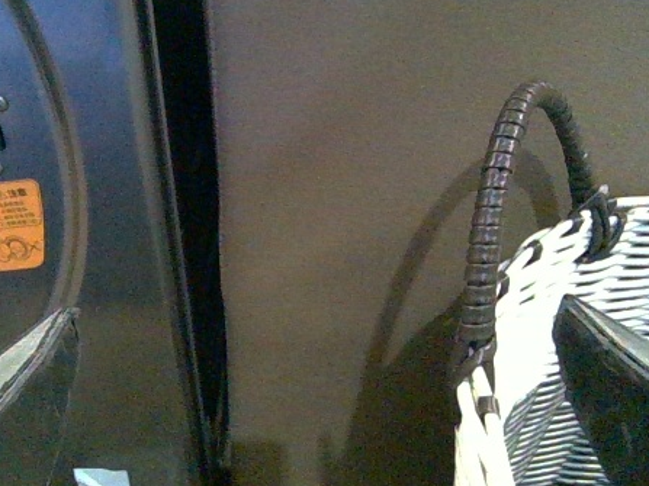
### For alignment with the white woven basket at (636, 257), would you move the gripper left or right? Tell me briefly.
Should be right.

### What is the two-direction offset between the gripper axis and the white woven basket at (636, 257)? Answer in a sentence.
Aligning the claw with the white woven basket at (636, 257) in the gripper frame takes 20.8 centimeters to the right and 12.9 centimeters down.

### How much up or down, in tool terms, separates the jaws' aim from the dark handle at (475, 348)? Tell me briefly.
Just 8.5 centimeters down.

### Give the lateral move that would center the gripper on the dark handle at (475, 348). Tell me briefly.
For the dark handle at (475, 348): 7.1 centimeters to the right.

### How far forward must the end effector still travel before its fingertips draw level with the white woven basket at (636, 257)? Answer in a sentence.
That'd be 18.6 centimeters.

